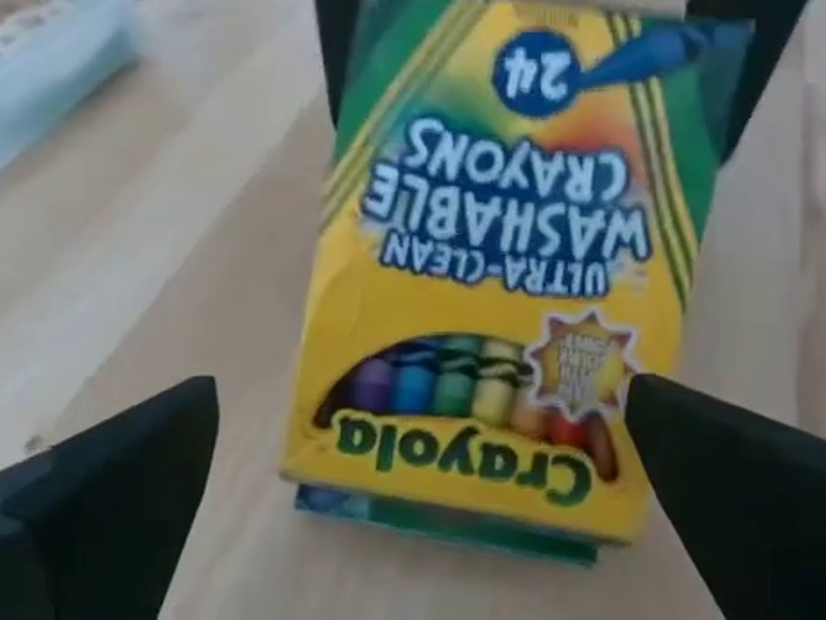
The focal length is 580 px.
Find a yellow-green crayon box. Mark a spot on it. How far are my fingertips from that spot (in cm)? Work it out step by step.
Where the fingertips would meet: pixel (427, 403), depth ~ 11.0 cm
Yellow-green crayon box: pixel (518, 201), depth ~ 11.2 cm
Ahead = object depth - fingertip depth = 11.2 - 11.0 = 0.2 cm
Right of the fingertips ~ 1.8 cm
Down from the fingertips ~ -3.9 cm
Distance = sqrt(ahead**2 + right**2 + down**2) = sqrt(0.2**2 + 1.8**2 + (-3.9)**2) = 4.3 cm
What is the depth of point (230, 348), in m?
0.180
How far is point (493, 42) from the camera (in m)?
0.108
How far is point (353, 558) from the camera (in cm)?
14.0
